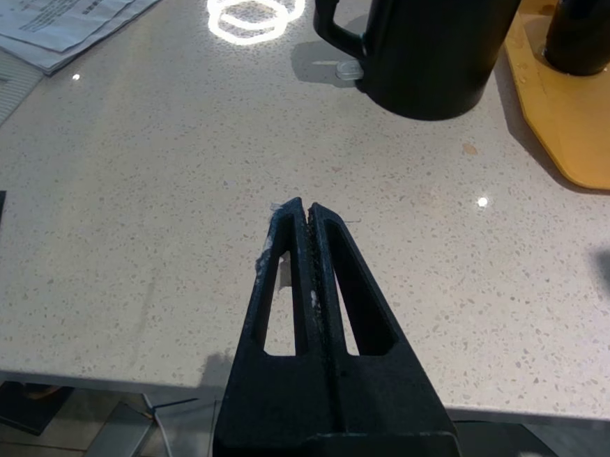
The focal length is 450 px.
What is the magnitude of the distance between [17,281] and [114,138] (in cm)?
16.2

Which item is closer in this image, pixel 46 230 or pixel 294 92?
pixel 46 230

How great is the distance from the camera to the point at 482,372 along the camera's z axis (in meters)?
0.34

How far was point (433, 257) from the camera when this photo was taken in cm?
38.2

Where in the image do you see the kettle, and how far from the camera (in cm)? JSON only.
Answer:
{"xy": [430, 43], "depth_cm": 40.9}

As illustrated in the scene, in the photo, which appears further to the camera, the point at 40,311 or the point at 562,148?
the point at 562,148

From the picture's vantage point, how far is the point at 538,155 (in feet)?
1.49

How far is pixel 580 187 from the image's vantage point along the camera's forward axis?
434 mm

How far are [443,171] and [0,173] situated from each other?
41.0cm

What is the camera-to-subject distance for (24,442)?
38.49 inches

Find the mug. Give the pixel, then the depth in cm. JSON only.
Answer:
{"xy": [602, 22], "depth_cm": 46.1}

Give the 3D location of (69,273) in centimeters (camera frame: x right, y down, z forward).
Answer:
(-18.9, 3.6, 34.8)

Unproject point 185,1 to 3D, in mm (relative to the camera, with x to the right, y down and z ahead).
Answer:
(-151, -285, 560)

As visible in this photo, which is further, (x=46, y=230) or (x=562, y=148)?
(x=562, y=148)

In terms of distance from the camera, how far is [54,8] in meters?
0.53

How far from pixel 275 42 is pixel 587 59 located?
32.8 cm

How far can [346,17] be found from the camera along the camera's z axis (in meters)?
0.56

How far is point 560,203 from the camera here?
423 millimetres

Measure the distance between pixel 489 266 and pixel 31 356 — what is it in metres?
0.36
